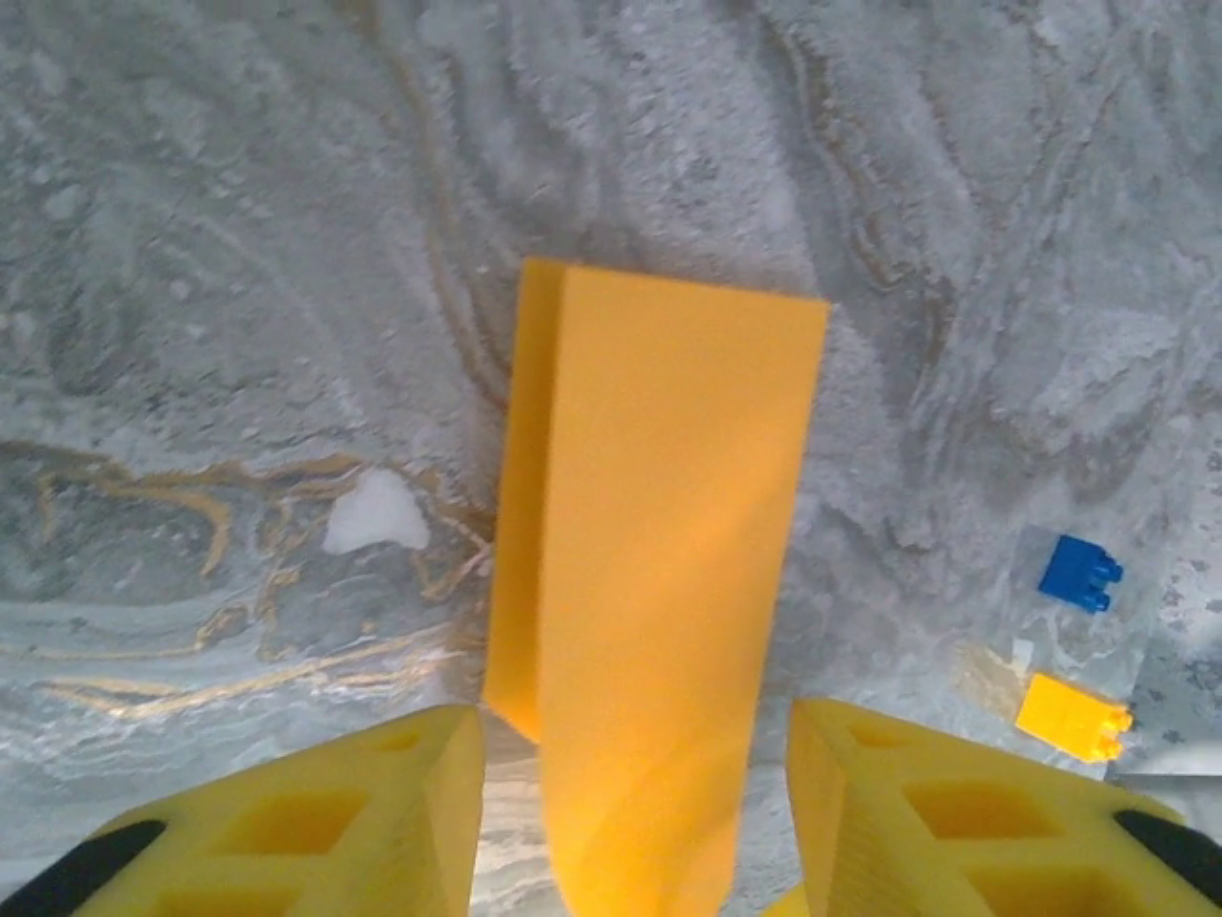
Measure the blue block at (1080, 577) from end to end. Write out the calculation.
Physical size ≈ 3.1 cm
Endpoints: (1070, 603), (1095, 545)
Apparent size = √((1095 - 1070)² + (603 - 545)²) = 63 px
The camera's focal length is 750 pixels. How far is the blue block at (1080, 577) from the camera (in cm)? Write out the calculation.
Depth = focal length × physical size / apparent size = 750 × 3.1 / 63 = 36.9 cm
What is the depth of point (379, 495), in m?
0.149
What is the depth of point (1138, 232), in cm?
34.5
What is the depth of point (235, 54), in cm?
11.6
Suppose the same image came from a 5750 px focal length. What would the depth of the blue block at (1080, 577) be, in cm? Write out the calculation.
Depth = focal length × physical size / apparent size = 5750 × 3.1 / 63 = 282.9 cm
